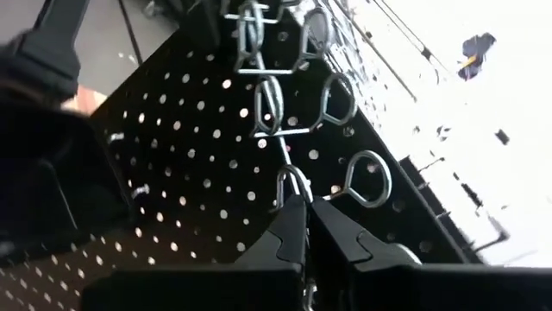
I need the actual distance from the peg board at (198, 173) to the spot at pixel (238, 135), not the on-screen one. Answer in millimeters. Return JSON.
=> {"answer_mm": 42}
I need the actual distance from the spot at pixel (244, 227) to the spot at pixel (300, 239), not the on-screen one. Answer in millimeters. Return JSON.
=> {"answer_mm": 128}
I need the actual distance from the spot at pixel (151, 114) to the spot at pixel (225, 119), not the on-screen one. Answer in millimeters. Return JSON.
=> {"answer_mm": 67}
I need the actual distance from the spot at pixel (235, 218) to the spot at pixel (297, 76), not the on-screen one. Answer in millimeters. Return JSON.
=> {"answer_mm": 104}
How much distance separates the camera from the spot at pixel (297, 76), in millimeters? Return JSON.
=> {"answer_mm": 176}
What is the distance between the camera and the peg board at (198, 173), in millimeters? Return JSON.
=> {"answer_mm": 202}
